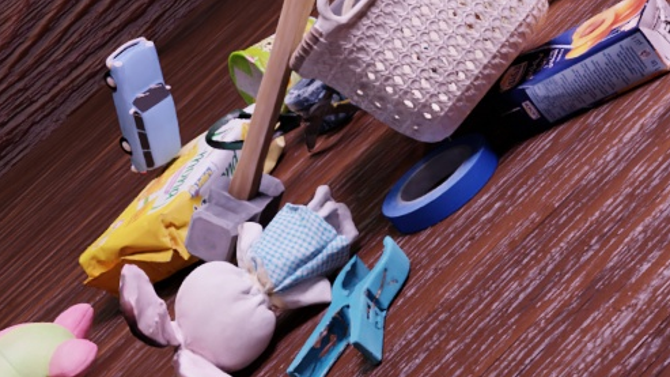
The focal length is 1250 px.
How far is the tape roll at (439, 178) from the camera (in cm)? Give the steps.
Opposite edges: (391, 225), (488, 145)
Physical size: about 9.3 cm
Size in pixels = sqrt((488 - 391)^2 + (225 - 145)^2) = 126 px
Distance = focal length * physical size / size in pixels = 1250 * 9.3 / 126 = 92.3 cm
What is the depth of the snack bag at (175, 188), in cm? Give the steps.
Opposite edges: (251, 108), (86, 285)
Physical size: about 25.0 cm
Size in pixels = sqrt((251 - 86)^2 + (285 - 108)^2) = 242 px
Distance = focal length * physical size / size in pixels = 1250 * 25.0 / 242 = 129.1 cm
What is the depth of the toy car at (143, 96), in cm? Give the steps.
Opposite edges: (126, 41), (161, 166)
Physical size: about 13.8 cm
Size in pixels = sqrt((161 - 126)^2 + (166 - 41)^2) = 130 px
Distance = focal length * physical size / size in pixels = 1250 * 13.8 / 130 = 132.7 cm
